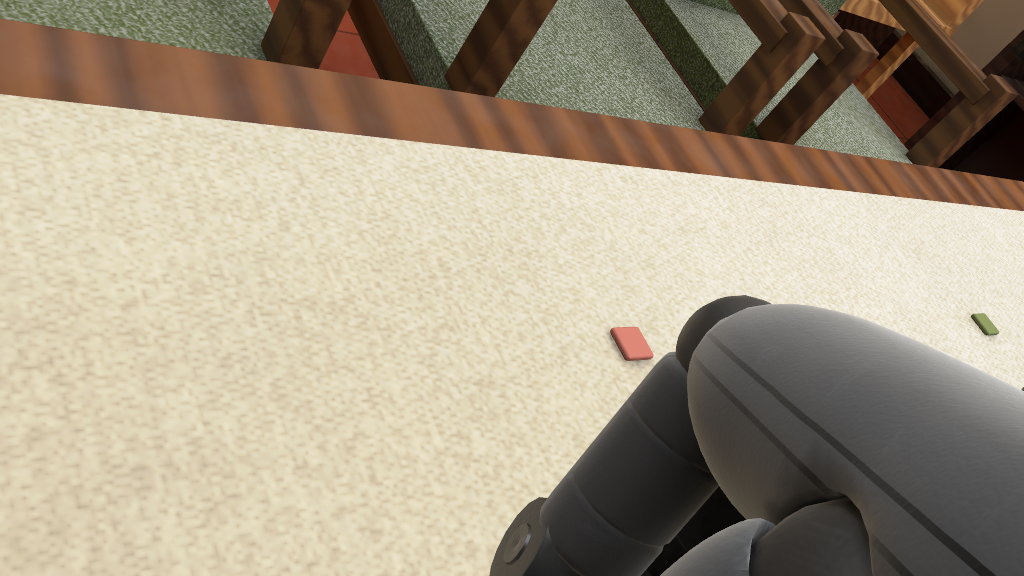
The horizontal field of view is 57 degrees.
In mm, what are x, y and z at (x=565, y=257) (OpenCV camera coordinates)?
(35, -20, 623)

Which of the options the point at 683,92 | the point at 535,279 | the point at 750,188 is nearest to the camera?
the point at 535,279

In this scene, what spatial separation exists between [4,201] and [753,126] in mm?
1402

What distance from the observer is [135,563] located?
13.97 inches

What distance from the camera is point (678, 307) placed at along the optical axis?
653mm

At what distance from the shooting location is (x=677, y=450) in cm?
13.6

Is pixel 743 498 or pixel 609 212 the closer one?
pixel 743 498

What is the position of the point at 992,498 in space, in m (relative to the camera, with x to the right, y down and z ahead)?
(0.036, 0.016, 0.072)

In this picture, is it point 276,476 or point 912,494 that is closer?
point 912,494

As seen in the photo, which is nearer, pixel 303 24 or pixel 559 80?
pixel 303 24

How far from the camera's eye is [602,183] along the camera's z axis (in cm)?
70.8

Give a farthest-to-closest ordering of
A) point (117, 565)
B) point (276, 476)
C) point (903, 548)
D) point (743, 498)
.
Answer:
1. point (276, 476)
2. point (117, 565)
3. point (743, 498)
4. point (903, 548)

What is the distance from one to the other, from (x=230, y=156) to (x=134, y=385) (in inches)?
6.51

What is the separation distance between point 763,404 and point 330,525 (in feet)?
1.091

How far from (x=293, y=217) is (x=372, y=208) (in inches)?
2.14

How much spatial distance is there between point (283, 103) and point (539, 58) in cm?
84.8

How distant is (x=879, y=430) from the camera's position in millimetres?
87

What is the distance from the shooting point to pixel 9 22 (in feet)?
1.683

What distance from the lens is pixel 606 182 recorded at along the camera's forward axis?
0.712 meters

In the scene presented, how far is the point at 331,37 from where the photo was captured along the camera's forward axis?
1028mm

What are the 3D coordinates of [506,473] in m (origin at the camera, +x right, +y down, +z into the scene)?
(-0.003, 0.093, 0.477)

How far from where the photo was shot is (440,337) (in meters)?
0.515

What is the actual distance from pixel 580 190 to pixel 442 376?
23.8 cm
